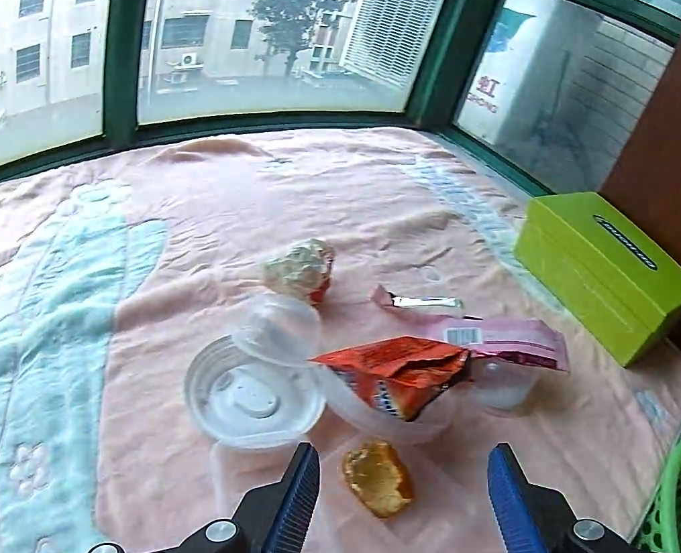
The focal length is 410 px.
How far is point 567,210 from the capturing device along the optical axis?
1.420 feet

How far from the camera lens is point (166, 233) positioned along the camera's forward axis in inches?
16.03

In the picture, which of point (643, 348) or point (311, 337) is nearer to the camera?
point (311, 337)

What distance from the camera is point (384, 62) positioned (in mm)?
765

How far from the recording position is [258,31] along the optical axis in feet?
1.954

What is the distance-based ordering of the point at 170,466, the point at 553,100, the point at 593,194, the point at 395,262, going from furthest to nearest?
the point at 553,100 > the point at 593,194 > the point at 395,262 > the point at 170,466

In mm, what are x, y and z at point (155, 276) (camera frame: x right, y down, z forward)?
(-171, -6, 355)

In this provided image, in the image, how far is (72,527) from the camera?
0.573 ft

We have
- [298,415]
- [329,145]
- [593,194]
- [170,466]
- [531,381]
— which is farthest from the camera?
[329,145]

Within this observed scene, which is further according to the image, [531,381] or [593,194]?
[593,194]

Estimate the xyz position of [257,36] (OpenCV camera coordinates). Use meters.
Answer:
(-0.151, -0.407, 0.602)

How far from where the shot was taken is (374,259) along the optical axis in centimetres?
42.4

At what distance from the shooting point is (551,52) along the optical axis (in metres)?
0.867

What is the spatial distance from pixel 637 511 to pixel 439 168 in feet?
1.943

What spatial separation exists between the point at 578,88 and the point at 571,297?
38.67 inches

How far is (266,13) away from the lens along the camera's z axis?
57.7 cm

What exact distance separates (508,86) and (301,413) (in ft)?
3.325

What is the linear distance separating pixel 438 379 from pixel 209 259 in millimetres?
255

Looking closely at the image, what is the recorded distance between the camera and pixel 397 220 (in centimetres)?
49.5

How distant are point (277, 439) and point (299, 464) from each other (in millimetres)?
150

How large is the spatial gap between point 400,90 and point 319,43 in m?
0.234

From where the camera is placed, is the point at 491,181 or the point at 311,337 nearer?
the point at 311,337

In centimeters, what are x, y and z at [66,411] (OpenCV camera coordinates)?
(-19.8, 8.3, 23.4)
